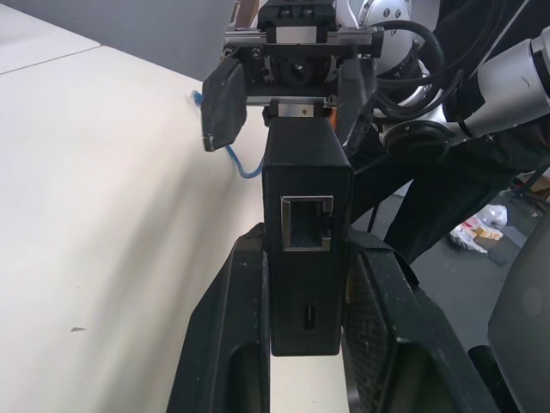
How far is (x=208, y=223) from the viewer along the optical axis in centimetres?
32.2

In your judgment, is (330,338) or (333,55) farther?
(333,55)

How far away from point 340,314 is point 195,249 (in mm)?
221

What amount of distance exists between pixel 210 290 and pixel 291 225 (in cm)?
2.4

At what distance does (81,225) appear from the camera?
26.1 cm

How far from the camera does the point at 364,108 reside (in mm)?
138

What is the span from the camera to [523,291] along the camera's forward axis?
321mm

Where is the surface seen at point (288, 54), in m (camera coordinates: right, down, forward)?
(0.007, -0.076, 0.167)

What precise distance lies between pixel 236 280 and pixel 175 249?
0.226m

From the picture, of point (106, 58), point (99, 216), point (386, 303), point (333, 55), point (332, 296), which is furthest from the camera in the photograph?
point (106, 58)

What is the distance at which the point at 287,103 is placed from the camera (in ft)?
0.598

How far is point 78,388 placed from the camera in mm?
177

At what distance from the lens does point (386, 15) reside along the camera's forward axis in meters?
0.245

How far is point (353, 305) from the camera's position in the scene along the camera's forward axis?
0.250 feet

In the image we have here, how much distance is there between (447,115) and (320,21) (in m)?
0.201

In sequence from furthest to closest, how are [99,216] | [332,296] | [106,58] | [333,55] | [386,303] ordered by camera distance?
[106,58]
[99,216]
[333,55]
[332,296]
[386,303]

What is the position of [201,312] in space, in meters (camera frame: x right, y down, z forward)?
(-0.014, 0.020, 0.065)

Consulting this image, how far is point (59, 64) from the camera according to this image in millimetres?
469

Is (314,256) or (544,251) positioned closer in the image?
(314,256)

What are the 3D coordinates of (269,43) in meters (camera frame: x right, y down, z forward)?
(-0.003, -0.082, 0.167)

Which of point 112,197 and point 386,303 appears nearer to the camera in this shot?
point 386,303

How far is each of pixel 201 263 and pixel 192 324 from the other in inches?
8.72

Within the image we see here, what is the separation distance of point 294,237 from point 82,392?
170 millimetres
